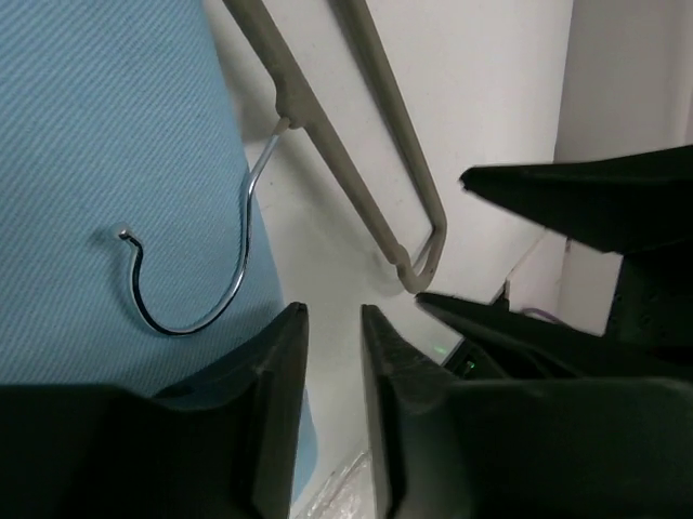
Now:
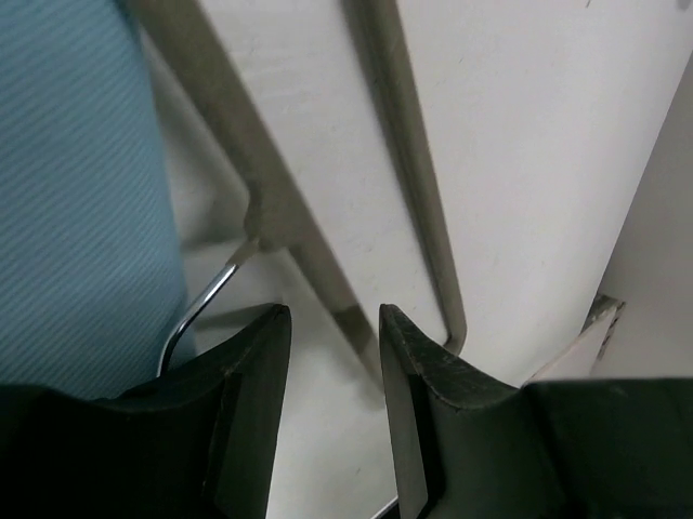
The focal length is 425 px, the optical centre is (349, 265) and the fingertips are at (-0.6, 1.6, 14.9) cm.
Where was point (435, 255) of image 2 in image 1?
[408, 149]
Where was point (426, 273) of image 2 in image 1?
[403, 167]
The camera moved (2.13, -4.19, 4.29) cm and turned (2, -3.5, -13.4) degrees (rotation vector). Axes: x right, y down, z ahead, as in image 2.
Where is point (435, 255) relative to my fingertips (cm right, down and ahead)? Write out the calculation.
Match in image 1: (408, 149)
Lens distortion: small
With the camera's turn undone = (408, 149) rotated by (-2, 3.5, 13.4) degrees = (458, 183)
Shift in y = 183 − 255 = -72 px
Pixels from centre = 183 − 265 = -82 px
Depth = (focal length × move down − pixels from centre × move ahead) ÷ shift = (425 × (-4.19) − (-82) × 4.29) ÷ (-72) = (-1780.75 − (-351.78)) ÷ (-72) = -1428.97 ÷ (-72) = 19.8 cm
Right of the camera = (x − centre x) × depth ÷ focal length = (435 − 349) × 19.8 ÷ 425 = 4.0 cm
Down from the camera = (y − centre y) × depth ÷ focal length = (255 − 265) × 19.8 ÷ 425 = -0.5 cm
From the fingertips = (right, down, depth) − fingertips = (4.0, -0.5, 19.8) − (-0.6, 1.6, 14.9) = (4.6, -2.1, 4.9) cm
Between the fingers? no
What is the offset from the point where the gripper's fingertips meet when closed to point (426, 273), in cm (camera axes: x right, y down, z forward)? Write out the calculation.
Match in image 1: (403, 167)
Lens distortion: small
With the camera's turn undone = (403, 167) rotated by (-2, 3.5, 13.4) degrees = (449, 200)
Shift in y = 200 − 273 = -73 px
Pixels from centre = 200 − 265 = -65 px
Depth = (focal length × move down − pixels from centre × move ahead) ÷ shift = (425 × (-4.19) − (-65) × 4.29) ÷ (-73) = (-1780.75 − (-278.85)) ÷ (-73) = -1501.9 ÷ (-73) = 20.6 cm
Right of the camera = (x − centre x) × depth ÷ focal length = (426 − 349) × 20.6 ÷ 425 = 3.7 cm
Down from the camera = (y − centre y) × depth ÷ focal length = (273 − 265) × 20.6 ÷ 425 = 0.4 cm
From the fingertips = (right, down, depth) − fingertips = (3.7, 0.4, 20.6) − (-0.6, 1.6, 14.9) = (4.3, -1.2, 5.7) cm
Between the fingers? no
